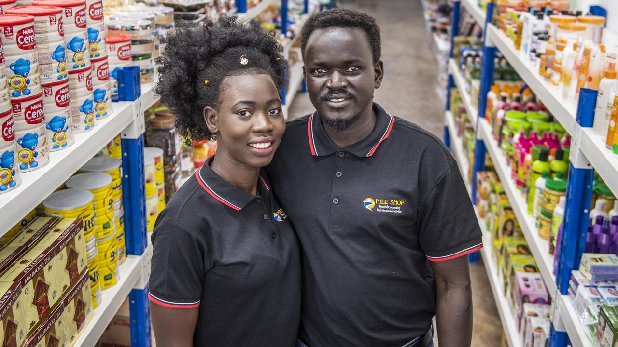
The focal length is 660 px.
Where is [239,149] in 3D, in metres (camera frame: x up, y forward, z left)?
(0.06, 1.64, 0.17)

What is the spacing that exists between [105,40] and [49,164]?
1.94ft

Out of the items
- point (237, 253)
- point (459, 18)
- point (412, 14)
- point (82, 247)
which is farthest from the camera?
point (412, 14)

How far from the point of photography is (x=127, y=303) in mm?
2969

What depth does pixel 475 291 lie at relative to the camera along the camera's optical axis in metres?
3.93

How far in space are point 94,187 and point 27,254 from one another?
1.61ft

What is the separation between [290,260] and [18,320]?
0.70m

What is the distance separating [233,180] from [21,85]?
0.58 meters

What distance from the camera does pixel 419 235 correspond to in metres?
1.75

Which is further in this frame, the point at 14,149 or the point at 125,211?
the point at 125,211

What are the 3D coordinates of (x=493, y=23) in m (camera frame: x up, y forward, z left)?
(0.97, 4.25, -1.20)

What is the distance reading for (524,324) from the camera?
2.79 metres

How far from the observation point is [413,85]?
26.8 feet

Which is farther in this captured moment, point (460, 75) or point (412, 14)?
point (412, 14)

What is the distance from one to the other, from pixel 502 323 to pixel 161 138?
1.80m

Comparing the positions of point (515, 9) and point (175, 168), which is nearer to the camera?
point (175, 168)

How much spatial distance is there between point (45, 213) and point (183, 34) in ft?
2.42

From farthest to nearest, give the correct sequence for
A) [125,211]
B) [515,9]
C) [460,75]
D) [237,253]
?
1. [460,75]
2. [515,9]
3. [125,211]
4. [237,253]

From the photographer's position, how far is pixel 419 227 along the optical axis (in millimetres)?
1743

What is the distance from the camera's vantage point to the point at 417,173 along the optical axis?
169 cm

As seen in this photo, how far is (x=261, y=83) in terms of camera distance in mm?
1637

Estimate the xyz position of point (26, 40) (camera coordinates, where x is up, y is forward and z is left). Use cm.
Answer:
(33, 162, 70)

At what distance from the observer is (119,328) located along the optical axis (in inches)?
110
